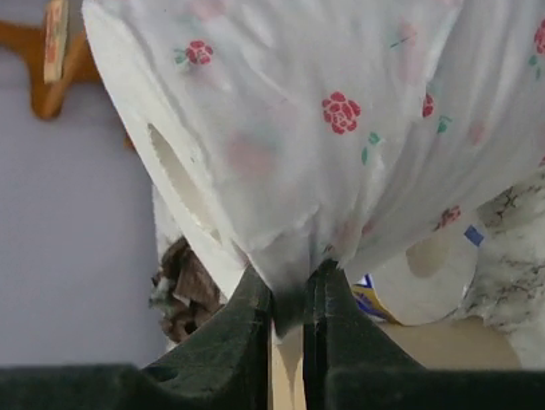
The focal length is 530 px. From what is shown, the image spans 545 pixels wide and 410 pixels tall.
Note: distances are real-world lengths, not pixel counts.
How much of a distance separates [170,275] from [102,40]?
0.32 m

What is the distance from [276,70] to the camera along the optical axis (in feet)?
0.39

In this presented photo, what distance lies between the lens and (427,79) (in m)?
0.13

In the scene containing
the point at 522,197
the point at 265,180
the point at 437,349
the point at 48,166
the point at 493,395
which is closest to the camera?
the point at 493,395

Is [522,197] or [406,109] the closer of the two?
[406,109]

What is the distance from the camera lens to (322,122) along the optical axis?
11.9cm

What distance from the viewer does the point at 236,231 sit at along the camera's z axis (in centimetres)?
11.4

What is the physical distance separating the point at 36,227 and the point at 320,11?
789mm

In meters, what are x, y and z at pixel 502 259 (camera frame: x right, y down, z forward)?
(0.152, 0.036, 0.336)

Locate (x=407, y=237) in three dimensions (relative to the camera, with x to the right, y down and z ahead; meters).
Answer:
(0.039, 0.009, 0.149)

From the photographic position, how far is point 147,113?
0.13m

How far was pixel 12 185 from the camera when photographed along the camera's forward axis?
0.81 m

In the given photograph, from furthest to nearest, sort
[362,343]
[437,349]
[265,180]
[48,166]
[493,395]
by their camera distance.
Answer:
1. [48,166]
2. [437,349]
3. [265,180]
4. [362,343]
5. [493,395]

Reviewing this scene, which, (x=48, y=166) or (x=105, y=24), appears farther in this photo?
(x=48, y=166)

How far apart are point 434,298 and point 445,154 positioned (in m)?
0.19

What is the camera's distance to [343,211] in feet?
0.40

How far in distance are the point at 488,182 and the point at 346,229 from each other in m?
0.06

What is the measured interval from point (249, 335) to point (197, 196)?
0.08 m

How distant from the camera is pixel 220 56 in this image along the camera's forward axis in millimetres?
116

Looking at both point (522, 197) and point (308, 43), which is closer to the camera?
point (308, 43)

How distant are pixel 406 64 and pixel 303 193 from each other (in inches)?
1.62

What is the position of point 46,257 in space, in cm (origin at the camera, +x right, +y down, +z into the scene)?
(-33.7, 7.9, 82.1)

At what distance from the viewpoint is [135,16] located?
11.9cm
